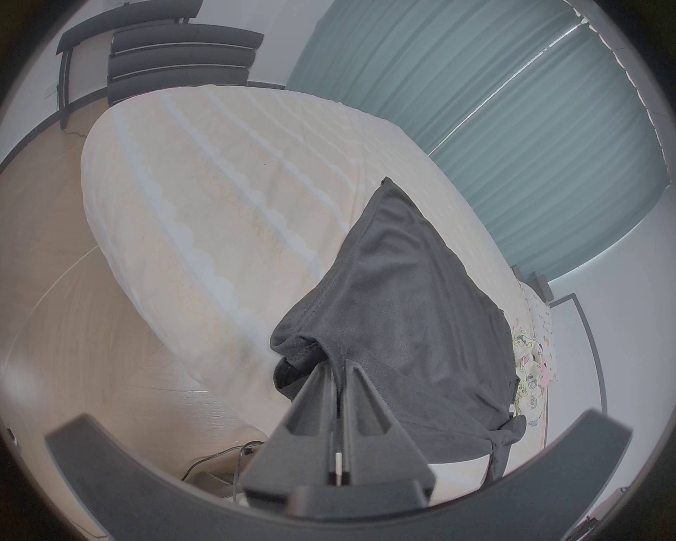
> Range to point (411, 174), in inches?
approx. 19.3 inches
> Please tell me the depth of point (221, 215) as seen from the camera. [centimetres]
approx. 13.4 centimetres
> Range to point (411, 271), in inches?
approx. 9.0 inches
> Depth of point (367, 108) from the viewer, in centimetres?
approx. 127.9 centimetres
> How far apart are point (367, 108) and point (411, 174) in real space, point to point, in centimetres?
approx. 139.6 centimetres
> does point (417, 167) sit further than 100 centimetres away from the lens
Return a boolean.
false
